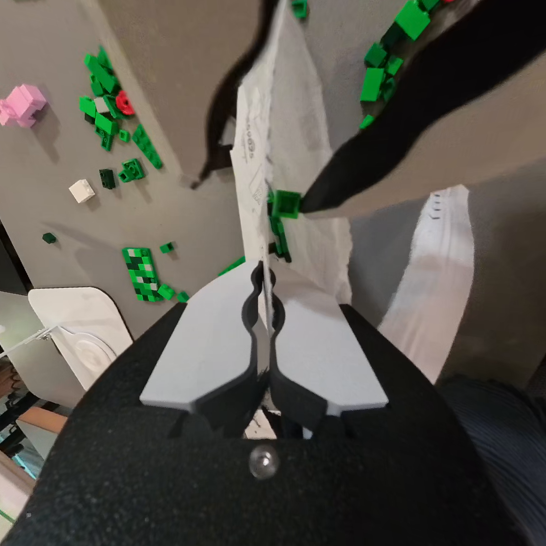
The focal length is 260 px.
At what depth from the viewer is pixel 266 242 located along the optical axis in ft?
0.323

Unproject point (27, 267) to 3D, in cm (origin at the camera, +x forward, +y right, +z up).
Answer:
(34.3, -33.9, 0.6)

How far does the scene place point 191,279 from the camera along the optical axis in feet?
0.913

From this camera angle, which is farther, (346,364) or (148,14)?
(346,364)

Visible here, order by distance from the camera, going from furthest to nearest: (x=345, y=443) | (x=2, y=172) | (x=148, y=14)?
(x=2, y=172)
(x=345, y=443)
(x=148, y=14)

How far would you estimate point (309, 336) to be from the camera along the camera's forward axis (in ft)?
0.270

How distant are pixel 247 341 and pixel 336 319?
0.032m

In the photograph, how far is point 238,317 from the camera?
0.289 ft

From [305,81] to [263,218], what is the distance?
11.6cm

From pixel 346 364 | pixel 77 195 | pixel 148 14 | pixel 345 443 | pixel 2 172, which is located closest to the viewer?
pixel 148 14

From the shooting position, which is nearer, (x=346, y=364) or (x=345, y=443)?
(x=345, y=443)

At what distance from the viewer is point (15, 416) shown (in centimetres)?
166.0

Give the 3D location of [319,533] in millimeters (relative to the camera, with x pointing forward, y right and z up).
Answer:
(40, 7, -41)

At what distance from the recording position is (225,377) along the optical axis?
0.068 metres

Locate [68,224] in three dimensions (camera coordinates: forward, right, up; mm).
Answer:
(290, -235, 55)

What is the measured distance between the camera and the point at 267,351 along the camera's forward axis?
0.292 m

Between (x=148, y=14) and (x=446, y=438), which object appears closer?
(x=148, y=14)

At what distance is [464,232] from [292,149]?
0.341 feet

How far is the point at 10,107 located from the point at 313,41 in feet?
0.866

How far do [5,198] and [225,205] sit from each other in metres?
0.285

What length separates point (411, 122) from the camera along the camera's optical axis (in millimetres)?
48

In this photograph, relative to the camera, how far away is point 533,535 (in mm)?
152

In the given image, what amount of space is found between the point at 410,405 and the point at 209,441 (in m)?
0.048
